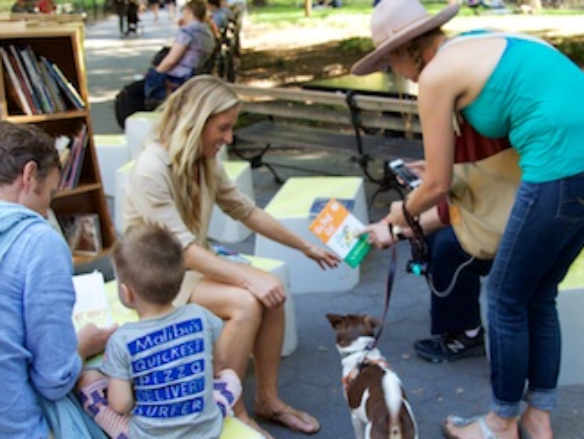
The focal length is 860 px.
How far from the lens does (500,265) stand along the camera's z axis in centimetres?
314

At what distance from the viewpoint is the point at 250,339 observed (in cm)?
351

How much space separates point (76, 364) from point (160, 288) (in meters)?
0.35

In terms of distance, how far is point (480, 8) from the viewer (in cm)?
3797

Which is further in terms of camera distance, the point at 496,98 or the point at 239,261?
the point at 239,261

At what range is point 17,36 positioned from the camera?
17.4 feet

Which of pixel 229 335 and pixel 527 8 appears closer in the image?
pixel 229 335

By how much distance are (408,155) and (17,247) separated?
480 centimetres

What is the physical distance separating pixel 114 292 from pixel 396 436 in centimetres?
168

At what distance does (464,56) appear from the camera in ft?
9.55

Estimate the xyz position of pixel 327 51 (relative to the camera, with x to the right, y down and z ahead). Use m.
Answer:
(0.70, -3.26, 16.59)

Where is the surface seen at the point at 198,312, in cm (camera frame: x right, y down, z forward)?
(-30, 30, 276)

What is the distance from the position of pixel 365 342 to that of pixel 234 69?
37.0 ft

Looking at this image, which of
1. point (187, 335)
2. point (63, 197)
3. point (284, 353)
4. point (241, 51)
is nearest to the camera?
point (187, 335)

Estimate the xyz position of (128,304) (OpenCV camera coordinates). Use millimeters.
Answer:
(-515, 270, 2749)

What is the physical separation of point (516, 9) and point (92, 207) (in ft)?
93.6

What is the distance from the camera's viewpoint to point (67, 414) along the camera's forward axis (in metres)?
2.57

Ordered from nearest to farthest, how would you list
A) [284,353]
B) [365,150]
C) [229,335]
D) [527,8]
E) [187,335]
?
1. [187,335]
2. [229,335]
3. [284,353]
4. [365,150]
5. [527,8]

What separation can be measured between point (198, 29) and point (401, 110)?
10.2 ft

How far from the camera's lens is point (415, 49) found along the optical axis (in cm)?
312

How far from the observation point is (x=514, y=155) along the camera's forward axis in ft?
10.7

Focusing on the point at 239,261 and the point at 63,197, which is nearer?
the point at 239,261

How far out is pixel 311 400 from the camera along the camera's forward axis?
159 inches
